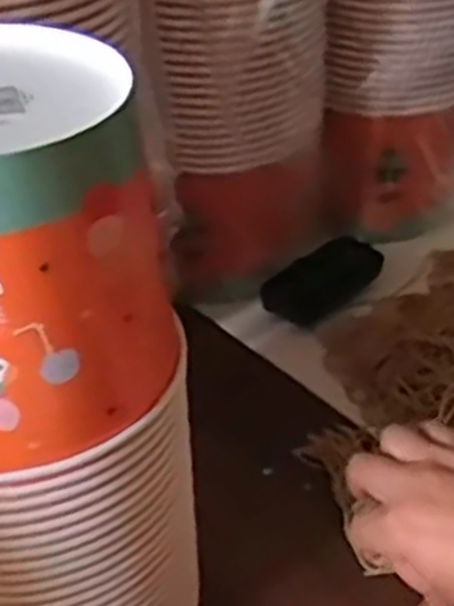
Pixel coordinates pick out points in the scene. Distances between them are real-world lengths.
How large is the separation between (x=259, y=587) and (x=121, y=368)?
0.736ft

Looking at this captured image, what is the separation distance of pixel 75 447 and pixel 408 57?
455 mm

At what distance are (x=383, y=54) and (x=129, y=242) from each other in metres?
0.405

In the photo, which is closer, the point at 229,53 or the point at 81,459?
the point at 81,459

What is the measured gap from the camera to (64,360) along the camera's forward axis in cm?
35.2

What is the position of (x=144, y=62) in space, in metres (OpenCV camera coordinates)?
(-0.050, -0.144, 0.555)

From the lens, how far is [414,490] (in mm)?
459

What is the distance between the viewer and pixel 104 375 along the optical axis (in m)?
0.369

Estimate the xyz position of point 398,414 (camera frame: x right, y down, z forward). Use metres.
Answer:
(0.118, 0.078, 0.637)

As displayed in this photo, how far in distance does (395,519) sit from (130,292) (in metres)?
0.189

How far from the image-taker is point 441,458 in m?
0.471

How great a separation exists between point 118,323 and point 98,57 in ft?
0.359

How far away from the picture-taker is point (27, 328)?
0.338 meters

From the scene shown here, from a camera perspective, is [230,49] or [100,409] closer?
[100,409]

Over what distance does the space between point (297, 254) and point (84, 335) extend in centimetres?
45.5

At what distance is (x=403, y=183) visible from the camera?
78.0cm

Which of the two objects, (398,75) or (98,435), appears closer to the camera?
(98,435)

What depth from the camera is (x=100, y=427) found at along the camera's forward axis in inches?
14.84

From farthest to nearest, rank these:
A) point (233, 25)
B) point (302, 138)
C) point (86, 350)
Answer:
point (302, 138) → point (233, 25) → point (86, 350)

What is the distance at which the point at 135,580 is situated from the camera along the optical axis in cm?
45.0

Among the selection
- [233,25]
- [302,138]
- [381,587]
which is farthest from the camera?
[302,138]

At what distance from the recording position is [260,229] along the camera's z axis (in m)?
0.727

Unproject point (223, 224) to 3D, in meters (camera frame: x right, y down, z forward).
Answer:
(-0.003, -0.060, 0.711)
